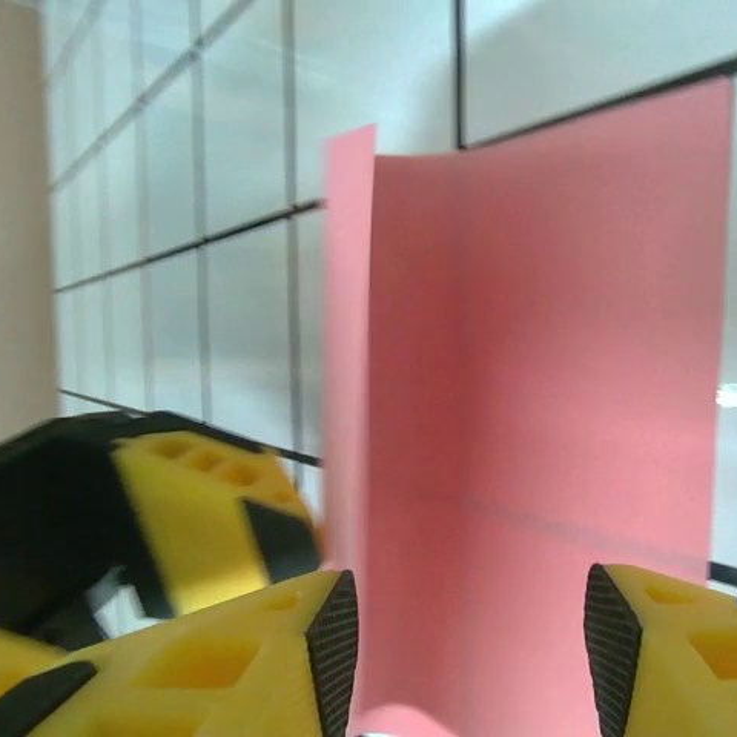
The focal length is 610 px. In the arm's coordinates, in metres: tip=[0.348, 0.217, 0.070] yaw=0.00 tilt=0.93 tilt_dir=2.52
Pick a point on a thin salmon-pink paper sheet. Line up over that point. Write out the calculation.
Thin salmon-pink paper sheet: at (525, 290)
Where the gripper would land: (665, 533)
Gap right in the picture ≈ -0.036 m
Gap up in the picture ≈ 0.058 m
Picture right, in the arm's axes = (cos(yaw), sin(yaw)) = (cos(0.00), sin(0.00)) = (1.000, 0.000)
Picture up, in the arm's axes = (-sin(yaw), cos(yaw)) = (0.000, 1.000)
Move = gap right × picture right + gap up × picture up = -0.036 × (1.000, 0.000) + 0.058 × (0.000, 1.000) = (-0.036, 0.058) m
Goal = tip + move = (0.348, 0.217) + (-0.036, 0.058) = (0.312, 0.275) m
Length of the move = √((-0.036)² + 0.058²) = 0.068 m
Lined up before moving (within 0.02 m)? 0.068 ≥ 0.02, so no
